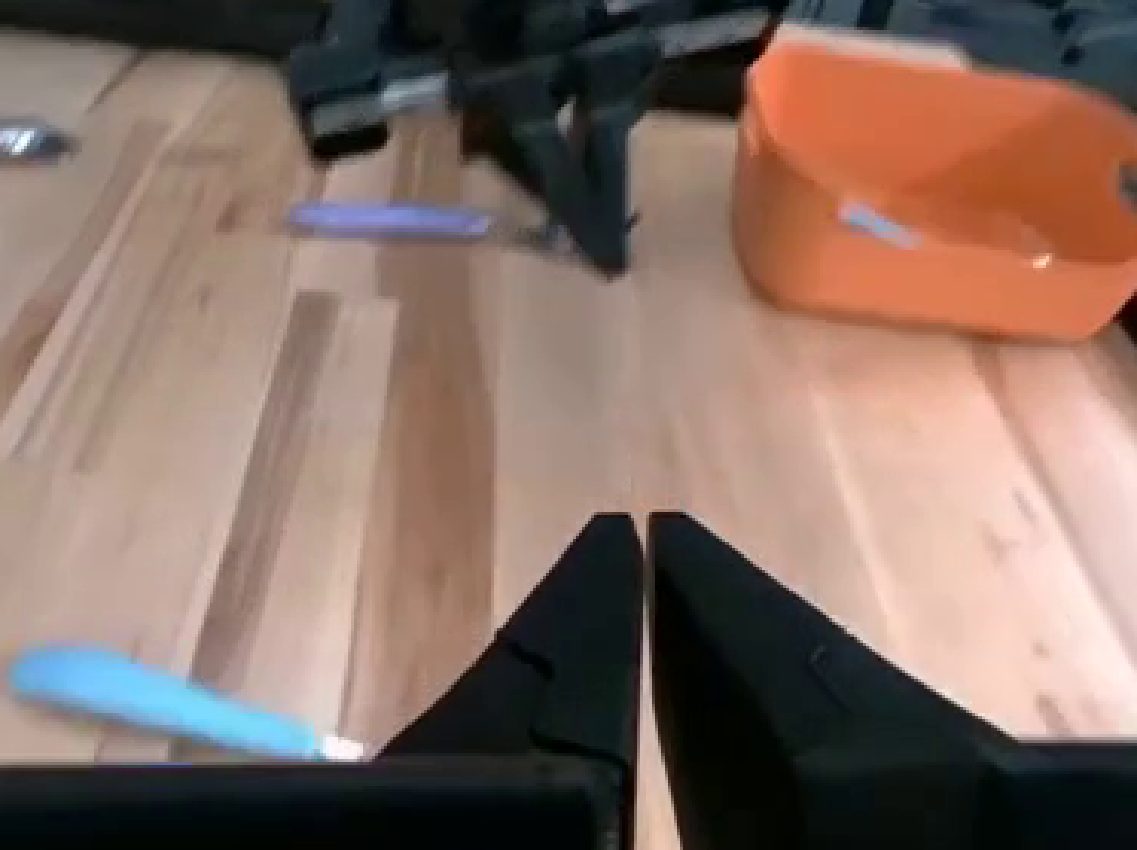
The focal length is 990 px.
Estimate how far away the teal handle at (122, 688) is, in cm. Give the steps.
Actual span ≈ 8.6 cm
Opposite edges: (16, 663), (318, 736)
Apparent span = √((318 - 16)² + (736 - 663)²) = 311 px
Depth = focal length × actual span / apparent span = 990 × 8.6 / 311 = 27.4 cm
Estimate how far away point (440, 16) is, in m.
0.344
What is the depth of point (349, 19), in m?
0.592
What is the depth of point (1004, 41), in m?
3.338
